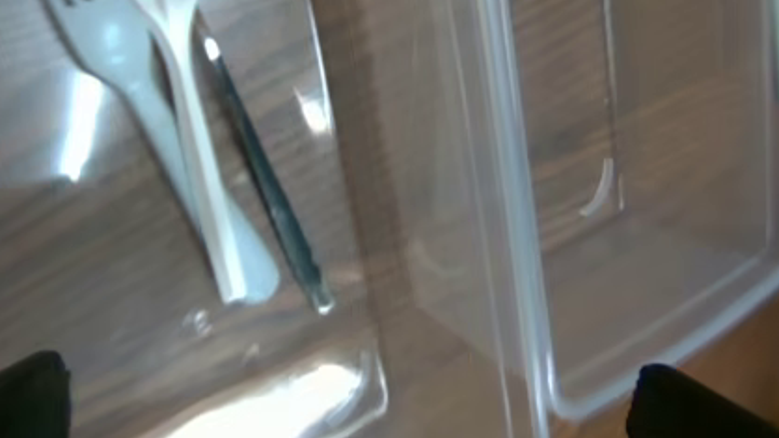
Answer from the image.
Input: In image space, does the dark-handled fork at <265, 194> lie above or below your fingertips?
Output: above
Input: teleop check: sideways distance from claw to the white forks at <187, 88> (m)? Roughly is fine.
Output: 0.06 m left
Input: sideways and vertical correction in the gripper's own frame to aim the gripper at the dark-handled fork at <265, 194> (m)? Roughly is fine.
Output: 0.04 m left, then 0.05 m down
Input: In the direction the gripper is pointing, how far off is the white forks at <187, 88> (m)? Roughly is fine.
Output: 0.16 m
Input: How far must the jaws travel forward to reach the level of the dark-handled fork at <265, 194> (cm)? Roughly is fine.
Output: 16 cm
